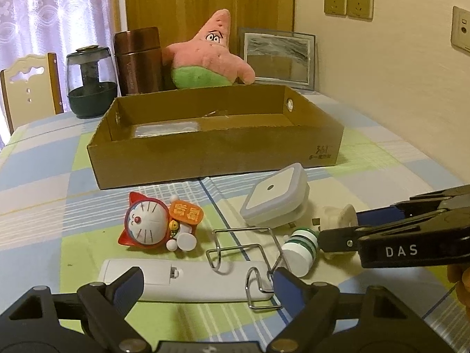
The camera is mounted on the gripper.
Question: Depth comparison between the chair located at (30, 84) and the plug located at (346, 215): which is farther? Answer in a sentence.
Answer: The chair is the farther one.

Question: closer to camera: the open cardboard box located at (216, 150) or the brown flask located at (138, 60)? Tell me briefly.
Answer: The open cardboard box, I think.

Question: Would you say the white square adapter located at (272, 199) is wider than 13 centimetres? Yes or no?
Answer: No

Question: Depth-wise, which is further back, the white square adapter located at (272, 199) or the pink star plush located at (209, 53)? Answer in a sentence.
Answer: The more distant is the pink star plush.

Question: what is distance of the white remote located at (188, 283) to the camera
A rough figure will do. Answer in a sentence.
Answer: That's 20 centimetres.

